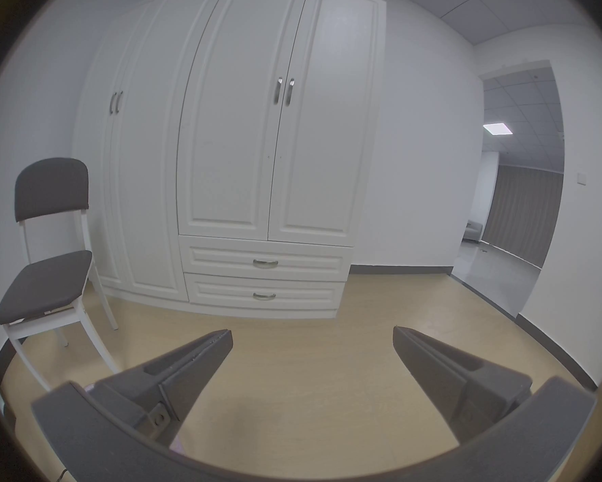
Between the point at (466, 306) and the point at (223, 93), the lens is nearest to the point at (223, 93).
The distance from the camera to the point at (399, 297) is 120.4 cm.
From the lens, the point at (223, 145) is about 60.5 cm away.
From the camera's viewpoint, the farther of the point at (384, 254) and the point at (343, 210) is the point at (384, 254).
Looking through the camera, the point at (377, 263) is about 151.0 cm away.
